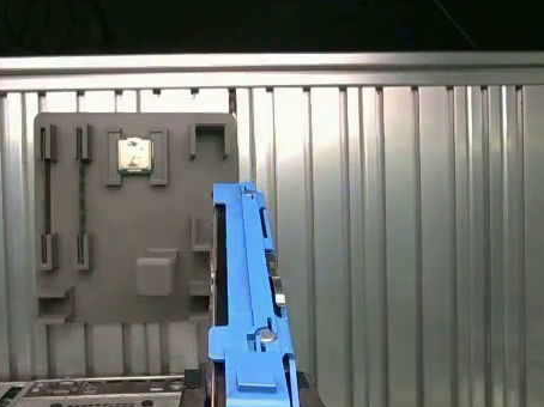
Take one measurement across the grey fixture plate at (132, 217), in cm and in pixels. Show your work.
Real span: about 21.8 cm
Edge pixels: (136, 113), (136, 322)
Apparent span = 322 - 113 = 209 px
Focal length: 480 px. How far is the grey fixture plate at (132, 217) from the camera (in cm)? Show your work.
Distance = focal length * real span / apparent span = 480 * 21.8 / 209 = 50.1 cm
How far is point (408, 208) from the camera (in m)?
0.52
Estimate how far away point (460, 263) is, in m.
0.52
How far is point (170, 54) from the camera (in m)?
0.50
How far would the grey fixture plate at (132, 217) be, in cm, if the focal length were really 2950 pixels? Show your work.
Distance = focal length * real span / apparent span = 2950 * 21.8 / 209 = 307.7 cm
